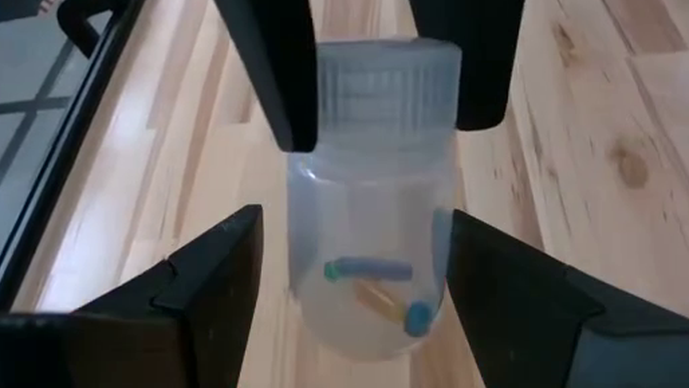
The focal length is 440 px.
How far are the fingers' ends from the translucent white pill bottle at (371, 232) (inches)?
1.3
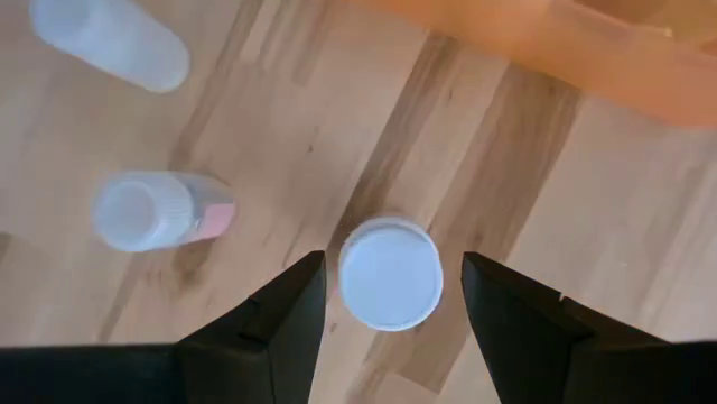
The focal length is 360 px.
How far are the fingers' ends from the upright white-capped bottle at (390, 273) (inches)?
0.6
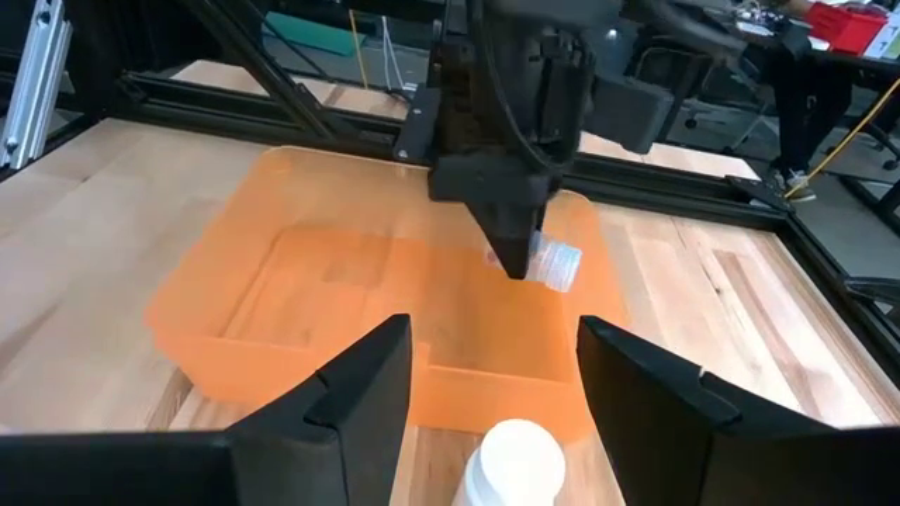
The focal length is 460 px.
How far are the fingers' ends from the basket at (324, 304) (inches)?
9.4
